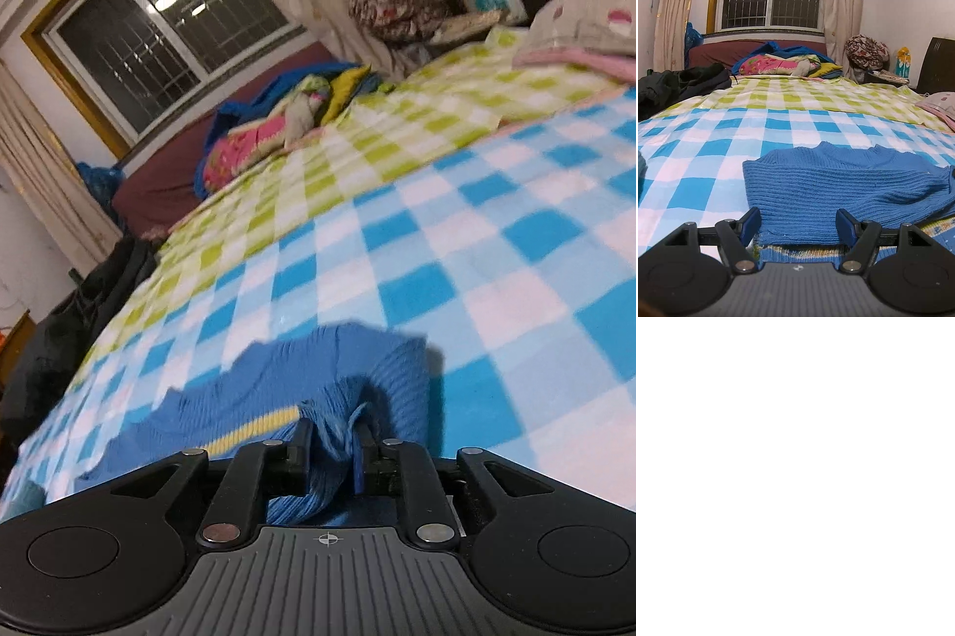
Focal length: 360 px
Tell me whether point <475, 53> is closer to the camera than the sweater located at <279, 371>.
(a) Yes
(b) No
(b)
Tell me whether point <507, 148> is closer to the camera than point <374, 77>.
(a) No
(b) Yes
(b)
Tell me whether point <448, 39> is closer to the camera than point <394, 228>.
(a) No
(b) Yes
(a)
